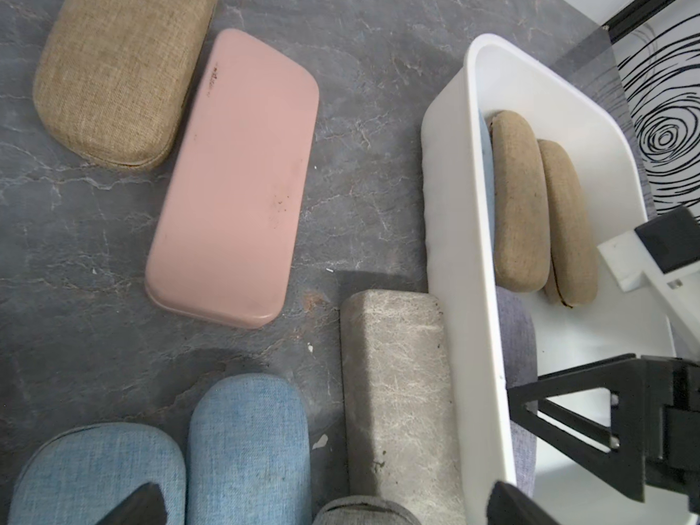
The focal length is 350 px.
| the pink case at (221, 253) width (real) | 68 millimetres |
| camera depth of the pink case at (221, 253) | 178 millimetres |
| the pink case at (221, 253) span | 162 millimetres |
